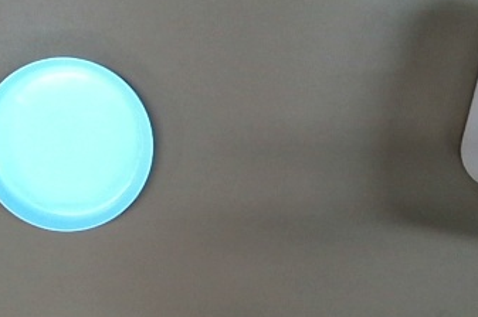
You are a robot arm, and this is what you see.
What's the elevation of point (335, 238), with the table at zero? About 0.000 m
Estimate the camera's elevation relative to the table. About 0.596 m
